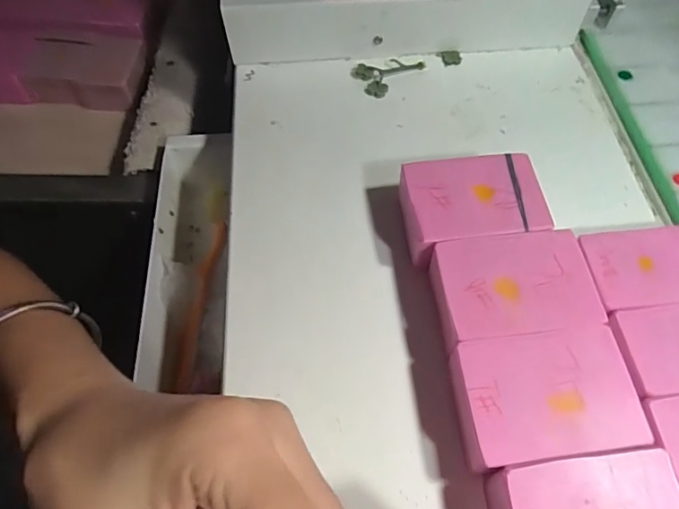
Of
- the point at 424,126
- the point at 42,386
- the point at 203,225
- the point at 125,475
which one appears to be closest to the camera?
the point at 125,475

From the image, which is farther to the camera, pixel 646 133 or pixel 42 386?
pixel 646 133

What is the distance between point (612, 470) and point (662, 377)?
6.2 cm

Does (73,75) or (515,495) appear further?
(73,75)

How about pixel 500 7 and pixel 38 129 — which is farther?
pixel 38 129

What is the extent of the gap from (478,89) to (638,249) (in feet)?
0.518

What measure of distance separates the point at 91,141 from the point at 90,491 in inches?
16.95

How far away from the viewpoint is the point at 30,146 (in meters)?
0.493

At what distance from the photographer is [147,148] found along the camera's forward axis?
0.407 meters

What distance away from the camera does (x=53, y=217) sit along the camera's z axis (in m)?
0.402

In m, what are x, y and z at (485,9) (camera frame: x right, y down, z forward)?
(0.101, -0.170, 0.338)

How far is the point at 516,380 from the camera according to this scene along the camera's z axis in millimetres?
209

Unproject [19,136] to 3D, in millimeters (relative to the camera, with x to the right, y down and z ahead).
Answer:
(-302, -112, 493)

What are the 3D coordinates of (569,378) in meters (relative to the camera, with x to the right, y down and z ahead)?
(0.099, 0.054, 0.208)

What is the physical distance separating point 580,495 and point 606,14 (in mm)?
337

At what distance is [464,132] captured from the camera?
32.6cm

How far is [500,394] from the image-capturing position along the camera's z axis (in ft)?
0.679

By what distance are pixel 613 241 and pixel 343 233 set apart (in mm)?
149

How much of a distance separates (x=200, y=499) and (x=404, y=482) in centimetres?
11.9

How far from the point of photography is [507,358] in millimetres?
215

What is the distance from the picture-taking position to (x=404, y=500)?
0.705 feet

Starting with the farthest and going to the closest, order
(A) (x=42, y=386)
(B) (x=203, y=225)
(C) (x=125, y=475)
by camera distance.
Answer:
(B) (x=203, y=225) → (A) (x=42, y=386) → (C) (x=125, y=475)

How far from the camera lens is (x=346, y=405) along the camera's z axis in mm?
238
